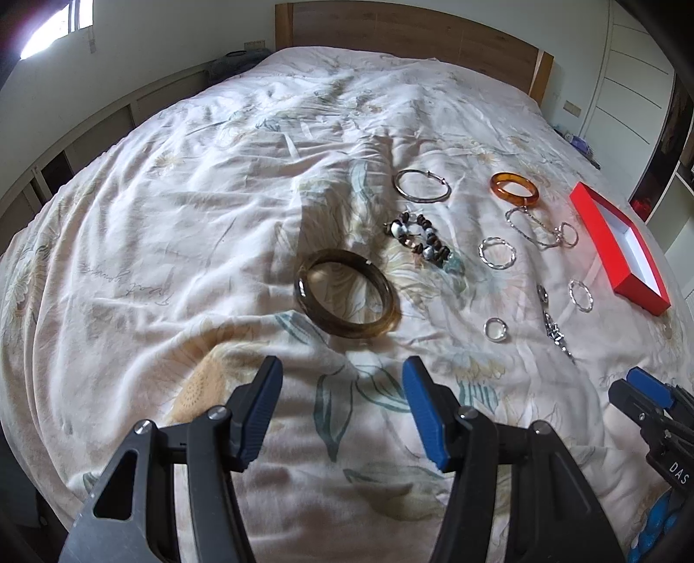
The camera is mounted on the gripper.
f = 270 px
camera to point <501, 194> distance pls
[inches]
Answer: Around 11.9 inches
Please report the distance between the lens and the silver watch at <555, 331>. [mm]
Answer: Around 196 millimetres
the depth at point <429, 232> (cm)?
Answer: Around 24.4 centimetres
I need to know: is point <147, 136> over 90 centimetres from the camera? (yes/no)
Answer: No
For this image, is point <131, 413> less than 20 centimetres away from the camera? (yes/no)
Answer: Yes
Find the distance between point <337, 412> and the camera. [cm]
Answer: Around 13.2 centimetres
